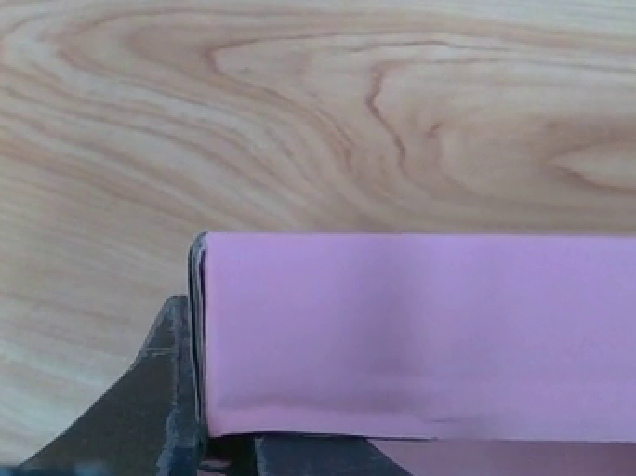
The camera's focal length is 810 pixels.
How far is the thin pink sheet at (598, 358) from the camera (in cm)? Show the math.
Actual span ~ 2.2 cm
Opposite edges: (598, 439), (599, 238)
Span in the image = sqrt((599 - 598)**2 + (439 - 238)**2) = 201 px
Distance = focal length * actual span / span in the image = 810 * 2.2 / 201 = 8.9 cm
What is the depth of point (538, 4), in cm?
18.7
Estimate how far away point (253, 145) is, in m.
0.190
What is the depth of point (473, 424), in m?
0.087
